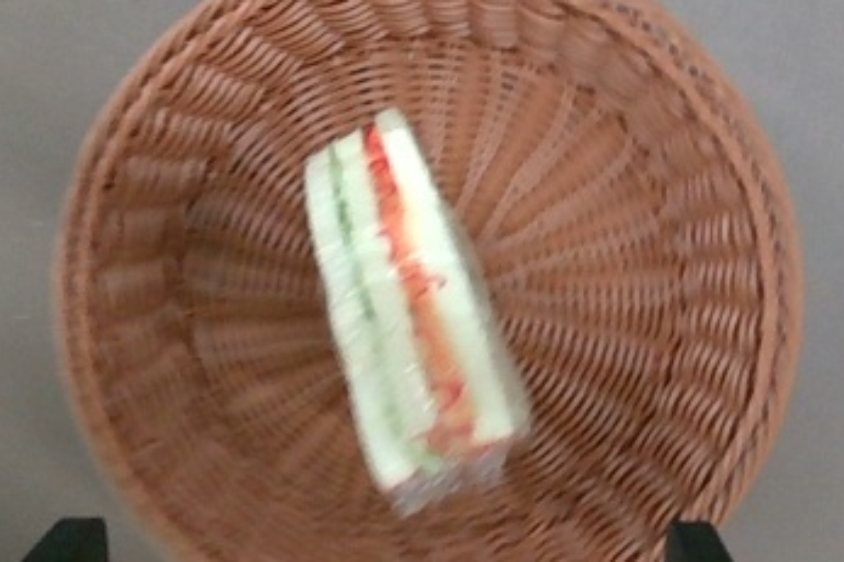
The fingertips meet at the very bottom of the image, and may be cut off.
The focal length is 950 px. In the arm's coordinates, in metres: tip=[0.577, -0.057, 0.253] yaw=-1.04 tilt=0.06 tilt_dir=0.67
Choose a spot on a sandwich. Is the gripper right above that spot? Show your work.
Sandwich: pixel (404, 310)
Spot straight below the gripper: (428, 344)
Gap right in the image: about -0.008 m
Gap up in the image: about 0.010 m
Image right, in the arm's axes = (cos(yaw), sin(yaw)) = (cos(-1.04), sin(-1.04)) = (0.506, -0.862)
Image up, in the arm's axes = (-sin(yaw), cos(yaw)) = (0.862, 0.506)
Move = gap right * image right + gap up * image up = -0.008 * (0.506, -0.862) + 0.010 * (0.862, 0.506) = (0.005, 0.012) m
Target = tip + move = (0.577, -0.057) + (0.005, 0.012) = (0.582, -0.045) m
Length of the move = sqrt(0.005^2 + 0.012^2) = 0.013 m
Lined up (within 0.02 m)? 0.013 < 0.02, so yes
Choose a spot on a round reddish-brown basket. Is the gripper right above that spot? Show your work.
Round reddish-brown basket: pixel (178, 271)
Spot straight below the gripper: (428, 344)
Gap right in the image: about -0.111 m
Gap up in the image: about 0.012 m
Image right, in the arm's axes = (cos(yaw), sin(yaw)) = (cos(-1.04), sin(-1.04)) = (0.506, -0.862)
Image up, in the arm's axes = (-sin(yaw), cos(yaw)) = (0.862, 0.506)
Move = gap right * image right + gap up * image up = -0.111 * (0.506, -0.862) + 0.012 * (0.862, 0.506) = (-0.046, 0.102) m
Target = tip + move = (0.577, -0.057) + (-0.046, 0.102) = (0.531, 0.045) m
Length of the move = sqrt((-0.046)^2 + 0.102^2) = 0.112 m
Lined up (within 0.02 m)? 0.112 >= 0.02, so no
